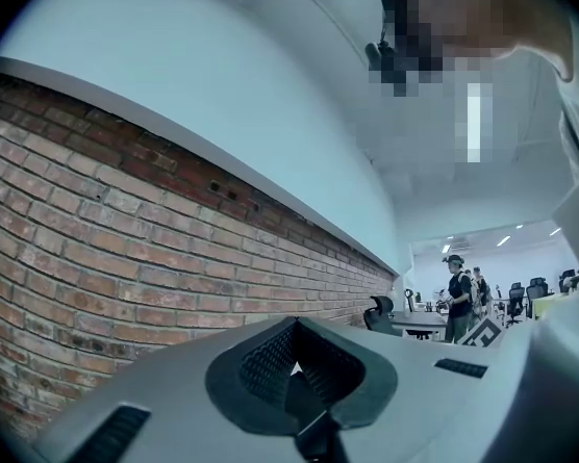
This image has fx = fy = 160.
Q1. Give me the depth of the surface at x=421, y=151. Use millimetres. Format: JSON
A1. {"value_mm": 2008}

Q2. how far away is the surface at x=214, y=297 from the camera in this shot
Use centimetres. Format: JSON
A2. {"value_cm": 50.0}

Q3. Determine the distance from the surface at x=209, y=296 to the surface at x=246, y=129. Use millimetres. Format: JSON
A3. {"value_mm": 626}

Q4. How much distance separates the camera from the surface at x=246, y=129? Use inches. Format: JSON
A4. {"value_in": 21.6}

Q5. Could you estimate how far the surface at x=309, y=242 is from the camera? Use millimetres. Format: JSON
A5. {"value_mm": 932}

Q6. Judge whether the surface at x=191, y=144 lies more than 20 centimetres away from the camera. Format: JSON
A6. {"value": true}

